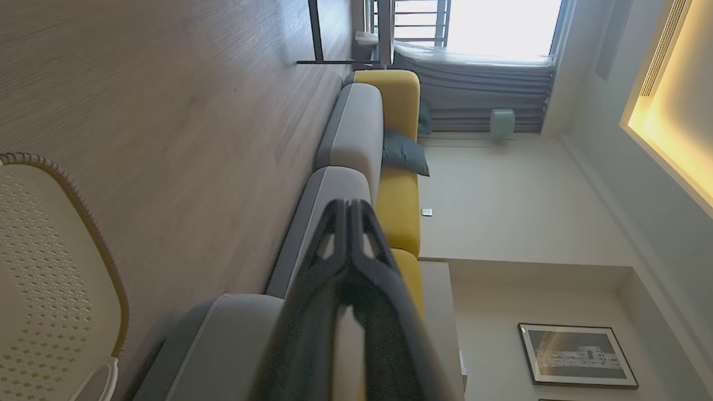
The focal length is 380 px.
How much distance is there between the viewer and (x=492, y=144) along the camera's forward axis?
371.3 centimetres

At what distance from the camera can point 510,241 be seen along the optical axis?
269.1cm

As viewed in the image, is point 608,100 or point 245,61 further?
point 608,100

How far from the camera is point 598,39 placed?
3133 millimetres

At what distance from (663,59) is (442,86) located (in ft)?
5.81

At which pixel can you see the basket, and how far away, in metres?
(26, 258), 0.457 metres

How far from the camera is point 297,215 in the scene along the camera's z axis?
5.562ft

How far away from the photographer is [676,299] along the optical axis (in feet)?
7.17

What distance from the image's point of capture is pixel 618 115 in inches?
113.85

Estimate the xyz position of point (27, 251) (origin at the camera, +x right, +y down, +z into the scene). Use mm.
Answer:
(-401, 62, 451)

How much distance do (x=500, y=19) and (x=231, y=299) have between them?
359.1 centimetres

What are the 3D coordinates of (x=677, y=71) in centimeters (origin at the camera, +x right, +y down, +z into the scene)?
(218.8, -87.5, 238.2)

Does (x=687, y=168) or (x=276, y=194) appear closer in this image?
(x=276, y=194)

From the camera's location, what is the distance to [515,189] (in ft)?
10.32

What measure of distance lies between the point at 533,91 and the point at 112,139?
375.2cm

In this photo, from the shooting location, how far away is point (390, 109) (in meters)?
2.98

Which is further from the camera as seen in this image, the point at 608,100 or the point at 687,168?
the point at 608,100

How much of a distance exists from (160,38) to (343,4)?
7.795 feet
